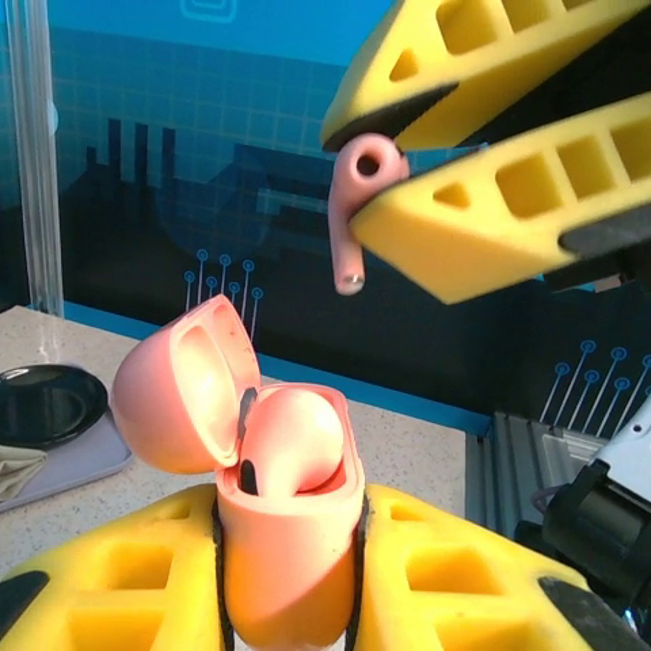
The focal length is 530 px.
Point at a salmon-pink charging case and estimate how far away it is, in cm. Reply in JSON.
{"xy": [191, 400], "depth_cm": 6.7}
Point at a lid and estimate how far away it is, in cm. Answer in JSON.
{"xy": [216, 366], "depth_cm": 8.2}
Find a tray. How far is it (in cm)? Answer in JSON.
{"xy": [91, 457], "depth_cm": 55.0}
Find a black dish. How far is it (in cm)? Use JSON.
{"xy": [37, 406], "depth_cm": 60.2}
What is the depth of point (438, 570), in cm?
6.8
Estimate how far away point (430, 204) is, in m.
0.10
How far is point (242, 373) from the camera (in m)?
0.09
